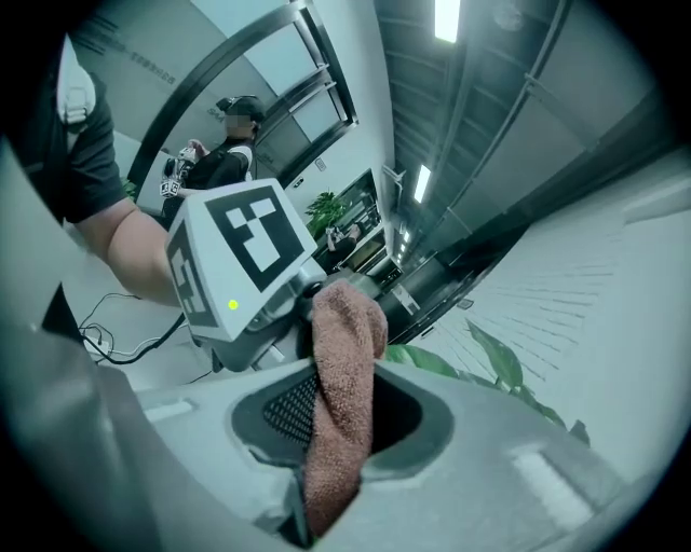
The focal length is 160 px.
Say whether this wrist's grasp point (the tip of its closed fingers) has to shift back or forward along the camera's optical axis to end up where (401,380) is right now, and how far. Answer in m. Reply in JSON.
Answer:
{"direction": "back", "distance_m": 0.038}

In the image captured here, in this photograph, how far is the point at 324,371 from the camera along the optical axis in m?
0.074

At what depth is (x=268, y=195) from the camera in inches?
3.56

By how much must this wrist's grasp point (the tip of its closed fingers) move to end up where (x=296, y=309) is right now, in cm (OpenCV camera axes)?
(-3.3, -2.7, 1.5)

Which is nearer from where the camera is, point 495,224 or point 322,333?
point 322,333

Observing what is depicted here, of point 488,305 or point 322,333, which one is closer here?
point 322,333

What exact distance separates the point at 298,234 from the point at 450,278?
142.19 inches

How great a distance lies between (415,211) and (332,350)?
484.4 centimetres

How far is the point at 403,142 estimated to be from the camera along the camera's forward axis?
2474mm

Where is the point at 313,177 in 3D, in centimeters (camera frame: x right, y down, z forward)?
(-54.1, -157.0, 230.2)

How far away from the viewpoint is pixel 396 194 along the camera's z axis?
13.403 feet

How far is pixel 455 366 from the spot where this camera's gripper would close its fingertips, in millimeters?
1060

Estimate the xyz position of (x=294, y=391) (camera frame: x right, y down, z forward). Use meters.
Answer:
(-0.025, 0.053, 0.064)

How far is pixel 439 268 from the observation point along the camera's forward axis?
3146 mm

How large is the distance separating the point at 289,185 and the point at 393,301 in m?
2.867

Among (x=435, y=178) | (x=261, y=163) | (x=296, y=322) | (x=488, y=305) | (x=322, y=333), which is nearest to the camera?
(x=322, y=333)

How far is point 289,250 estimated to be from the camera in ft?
0.338

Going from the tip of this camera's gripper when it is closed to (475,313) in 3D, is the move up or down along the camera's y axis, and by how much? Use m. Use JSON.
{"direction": "down", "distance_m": 0.239}

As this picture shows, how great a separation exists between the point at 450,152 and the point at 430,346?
8.584ft

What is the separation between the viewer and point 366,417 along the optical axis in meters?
0.064

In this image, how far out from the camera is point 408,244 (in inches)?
187.88

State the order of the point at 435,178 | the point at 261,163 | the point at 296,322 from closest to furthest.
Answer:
the point at 296,322, the point at 261,163, the point at 435,178

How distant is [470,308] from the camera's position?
122.0 centimetres

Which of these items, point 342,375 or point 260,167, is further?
point 260,167

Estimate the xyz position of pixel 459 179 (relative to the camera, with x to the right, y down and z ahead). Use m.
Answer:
(1.787, -1.567, 2.084)

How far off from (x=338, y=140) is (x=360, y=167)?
2.767 ft

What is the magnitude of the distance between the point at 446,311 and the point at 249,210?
1953 millimetres
